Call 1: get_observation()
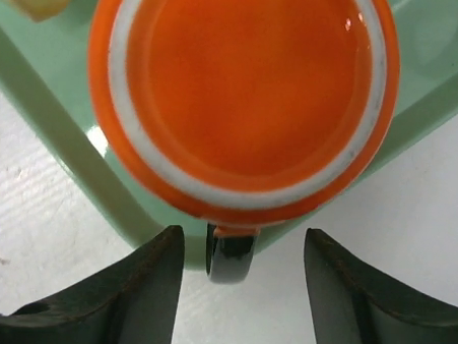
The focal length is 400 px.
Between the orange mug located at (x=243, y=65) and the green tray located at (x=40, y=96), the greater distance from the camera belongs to the green tray.
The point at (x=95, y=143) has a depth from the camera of 18.5 cm.
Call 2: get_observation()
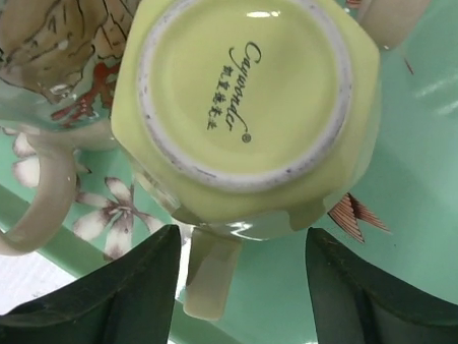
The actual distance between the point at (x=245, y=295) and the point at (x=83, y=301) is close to 13.0 cm.
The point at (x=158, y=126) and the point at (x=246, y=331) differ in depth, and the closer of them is the point at (x=158, y=126).
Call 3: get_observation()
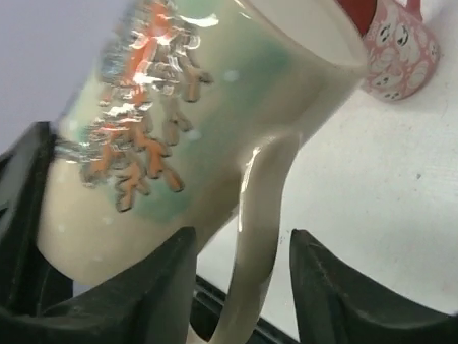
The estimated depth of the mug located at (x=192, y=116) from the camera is 12.3 cm.
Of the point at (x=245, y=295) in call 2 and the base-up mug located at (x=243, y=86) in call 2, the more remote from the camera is the point at (x=245, y=295) in call 2.
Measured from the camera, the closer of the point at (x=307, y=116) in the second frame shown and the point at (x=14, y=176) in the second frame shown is the point at (x=307, y=116) in the second frame shown.
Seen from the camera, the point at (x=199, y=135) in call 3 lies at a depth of 12.5 cm.
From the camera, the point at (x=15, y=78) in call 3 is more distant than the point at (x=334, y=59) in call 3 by 56.6 cm.
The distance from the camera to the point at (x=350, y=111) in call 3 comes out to 47.2 cm.
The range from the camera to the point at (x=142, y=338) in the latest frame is 7.0 cm.
